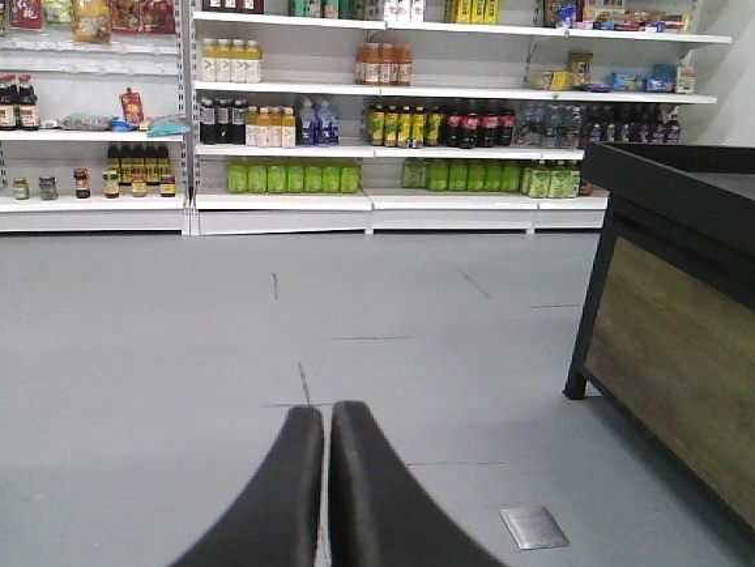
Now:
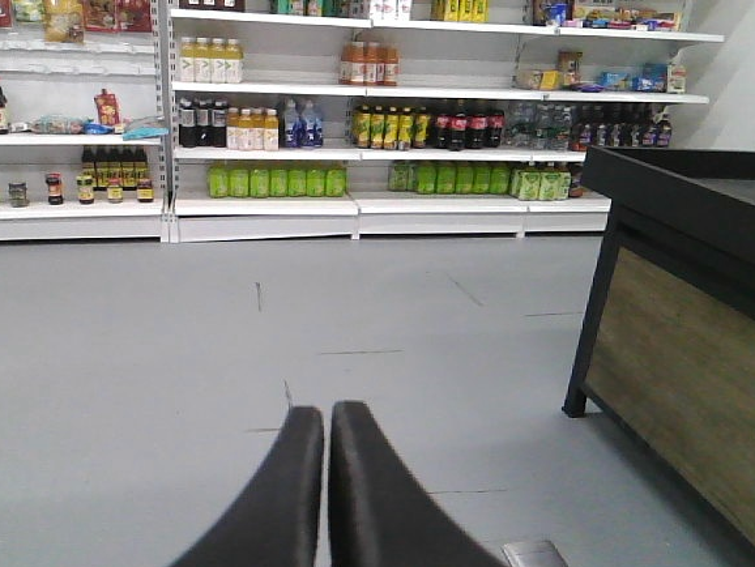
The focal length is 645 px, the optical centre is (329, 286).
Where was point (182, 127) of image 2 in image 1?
[203, 125]
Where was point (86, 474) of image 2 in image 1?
[116, 441]
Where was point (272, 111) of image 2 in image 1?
[289, 110]
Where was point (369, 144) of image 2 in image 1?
[382, 142]
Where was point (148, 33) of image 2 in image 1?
[171, 34]
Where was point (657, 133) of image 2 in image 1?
[666, 133]
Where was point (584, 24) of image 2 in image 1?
[594, 25]
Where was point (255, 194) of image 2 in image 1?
[272, 189]
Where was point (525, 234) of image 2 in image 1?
[535, 230]
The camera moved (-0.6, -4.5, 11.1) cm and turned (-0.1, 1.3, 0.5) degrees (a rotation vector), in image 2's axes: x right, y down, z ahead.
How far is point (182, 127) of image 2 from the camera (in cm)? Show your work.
Same point in image 1: (203, 125)
Lens distortion: small
With the camera's turn undone = (203, 125) rotated by (0.1, -1.3, -0.5) degrees = (186, 124)
Parallax in x = 186 − 182 = 4 px, too small to triangulate
Depth ≈ 299.5 cm
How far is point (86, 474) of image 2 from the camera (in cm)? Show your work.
Same point in image 1: (116, 441)
Lens distortion: small
With the camera's turn undone = (116, 441) rotated by (0.1, -1.3, -0.5) degrees = (101, 443)
Parallax in y = 443 − 474 = -31 px
Pixels from centre = 443 − 286 = 157 px
Depth = (focal length × move down − pixels from centre × move ahead) ÷ parallax = (645 × (-4.5) − 157 × 11.1) ÷ (-31) = (-2902.5 − 1742.7) ÷ (-31) = -4645.2 ÷ (-31) = 149.8 cm
